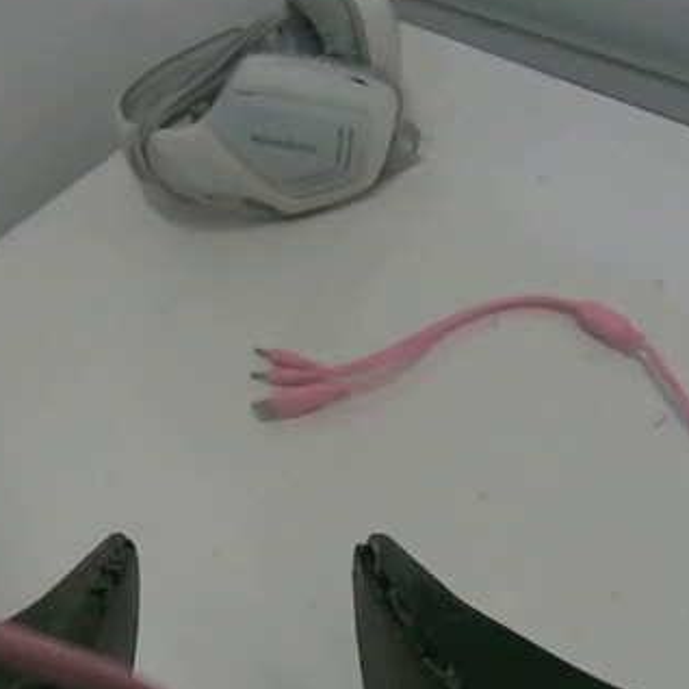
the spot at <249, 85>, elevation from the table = 9.0 cm
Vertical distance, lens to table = 33.9 cm
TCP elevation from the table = 21.6 cm
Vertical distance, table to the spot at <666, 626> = 0.0 cm
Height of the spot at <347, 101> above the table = 6.6 cm
